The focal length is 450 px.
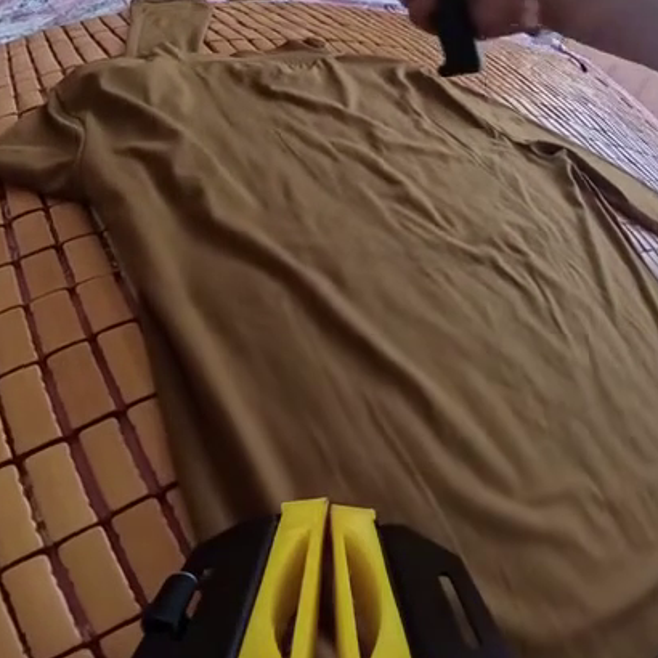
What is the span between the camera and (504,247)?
0.33 metres

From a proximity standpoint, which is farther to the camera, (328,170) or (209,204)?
(328,170)

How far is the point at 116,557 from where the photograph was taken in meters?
0.15

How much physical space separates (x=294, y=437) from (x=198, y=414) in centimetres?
4.3

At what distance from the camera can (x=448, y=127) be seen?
0.45 meters

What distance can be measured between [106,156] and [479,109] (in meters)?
0.40

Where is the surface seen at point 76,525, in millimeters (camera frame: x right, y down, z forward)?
(-103, 70, 152)

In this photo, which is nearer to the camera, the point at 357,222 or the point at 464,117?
the point at 357,222

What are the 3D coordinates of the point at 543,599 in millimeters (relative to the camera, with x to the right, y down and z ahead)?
(103, 118, 169)

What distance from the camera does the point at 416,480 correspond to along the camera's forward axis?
0.20m

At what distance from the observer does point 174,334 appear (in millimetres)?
204

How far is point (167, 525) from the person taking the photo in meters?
0.16

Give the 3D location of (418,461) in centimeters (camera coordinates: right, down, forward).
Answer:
(4.2, 5.9, 20.1)

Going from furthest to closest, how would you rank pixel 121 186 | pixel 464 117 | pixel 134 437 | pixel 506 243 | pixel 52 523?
pixel 464 117 > pixel 506 243 > pixel 121 186 > pixel 134 437 > pixel 52 523

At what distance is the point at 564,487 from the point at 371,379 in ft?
0.39

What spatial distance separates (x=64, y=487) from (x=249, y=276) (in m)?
0.14

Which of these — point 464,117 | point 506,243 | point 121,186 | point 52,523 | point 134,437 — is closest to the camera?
point 52,523

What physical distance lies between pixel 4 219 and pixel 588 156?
617 millimetres

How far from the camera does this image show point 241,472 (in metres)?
0.17

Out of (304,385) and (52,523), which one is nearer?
(52,523)

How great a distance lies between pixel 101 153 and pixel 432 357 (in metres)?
0.24

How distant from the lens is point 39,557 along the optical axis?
0.461 ft

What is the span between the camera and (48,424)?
176 millimetres
